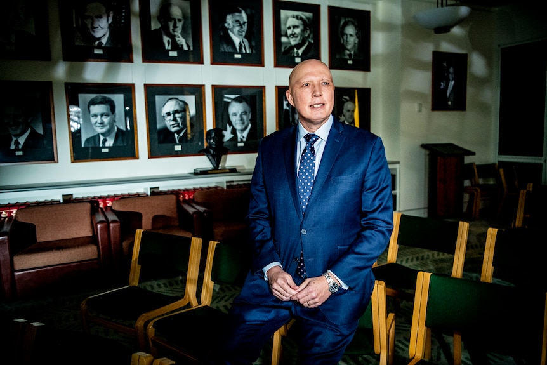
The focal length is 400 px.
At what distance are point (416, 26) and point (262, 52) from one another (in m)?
2.71

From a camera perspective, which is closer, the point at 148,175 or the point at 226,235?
the point at 226,235

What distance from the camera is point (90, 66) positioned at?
487 cm

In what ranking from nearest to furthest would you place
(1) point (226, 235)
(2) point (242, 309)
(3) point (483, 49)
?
(2) point (242, 309)
(1) point (226, 235)
(3) point (483, 49)

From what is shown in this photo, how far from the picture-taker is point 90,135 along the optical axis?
4.94 m

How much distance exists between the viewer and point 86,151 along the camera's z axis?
4.95 m

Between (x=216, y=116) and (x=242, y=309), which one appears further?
(x=216, y=116)

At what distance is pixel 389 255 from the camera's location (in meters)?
3.04

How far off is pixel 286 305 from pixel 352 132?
0.84 metres

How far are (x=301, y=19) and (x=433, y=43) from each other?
2403 mm

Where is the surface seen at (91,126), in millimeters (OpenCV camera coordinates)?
(-2261, -694, 4934)

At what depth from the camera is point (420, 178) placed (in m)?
6.84

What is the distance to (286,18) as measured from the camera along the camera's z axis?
5875mm

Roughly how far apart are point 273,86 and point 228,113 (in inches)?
33.2

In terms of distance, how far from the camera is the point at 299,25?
235 inches

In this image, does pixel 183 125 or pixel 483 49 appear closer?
pixel 183 125

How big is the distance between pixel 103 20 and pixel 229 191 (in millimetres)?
2590

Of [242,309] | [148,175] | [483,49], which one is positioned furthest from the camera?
[483,49]

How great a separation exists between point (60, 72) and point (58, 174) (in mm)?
1235

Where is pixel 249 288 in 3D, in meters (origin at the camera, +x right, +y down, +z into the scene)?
(-0.11, 0.50, 1.86)

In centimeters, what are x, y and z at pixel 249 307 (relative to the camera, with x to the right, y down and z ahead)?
(-11, 57, 180)

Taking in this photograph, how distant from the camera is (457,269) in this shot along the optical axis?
8.09 feet

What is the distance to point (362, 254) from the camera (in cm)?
169
